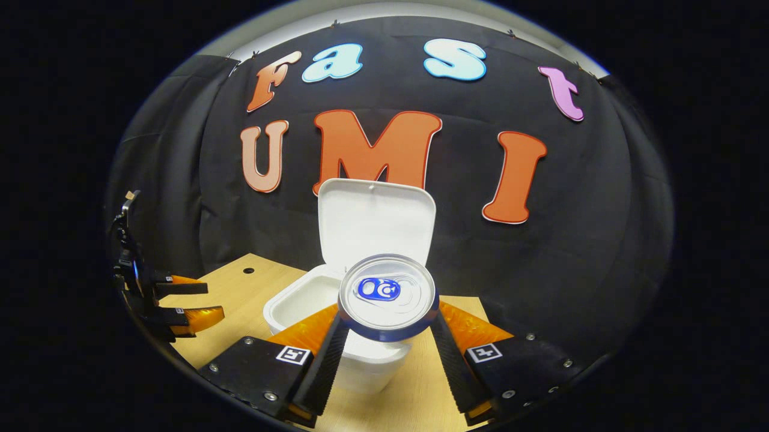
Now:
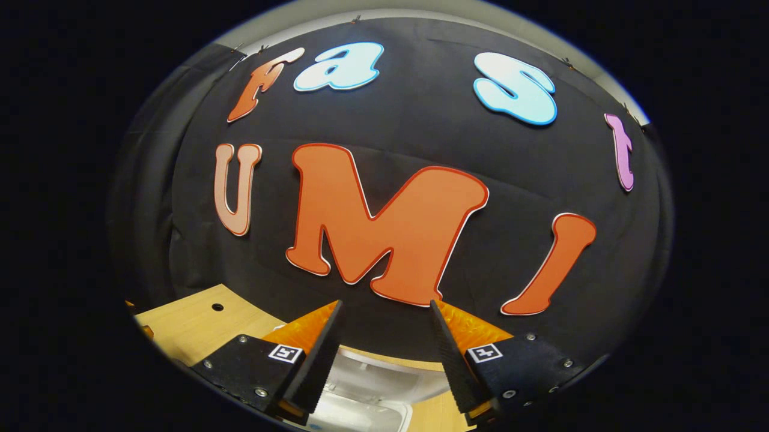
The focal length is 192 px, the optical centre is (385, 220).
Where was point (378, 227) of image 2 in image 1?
[376, 152]
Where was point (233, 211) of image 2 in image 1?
[264, 173]
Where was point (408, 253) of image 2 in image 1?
[398, 165]
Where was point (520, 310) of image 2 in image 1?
[501, 216]
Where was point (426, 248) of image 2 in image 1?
[410, 160]
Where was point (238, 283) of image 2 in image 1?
[266, 242]
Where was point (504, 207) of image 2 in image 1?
[457, 130]
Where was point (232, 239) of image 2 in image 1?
[261, 199]
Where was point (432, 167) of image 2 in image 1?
[404, 112]
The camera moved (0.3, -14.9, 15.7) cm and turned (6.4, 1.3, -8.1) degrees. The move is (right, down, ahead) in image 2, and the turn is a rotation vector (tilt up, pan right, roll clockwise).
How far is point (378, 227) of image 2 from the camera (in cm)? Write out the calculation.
In image 1: (376, 152)
Lens distortion: too large to triangulate
Depth by eye ≈ 29.2 cm
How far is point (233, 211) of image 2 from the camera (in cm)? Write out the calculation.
In image 1: (264, 173)
Lens distortion: too large to triangulate
Depth by eye ≈ 39.1 cm
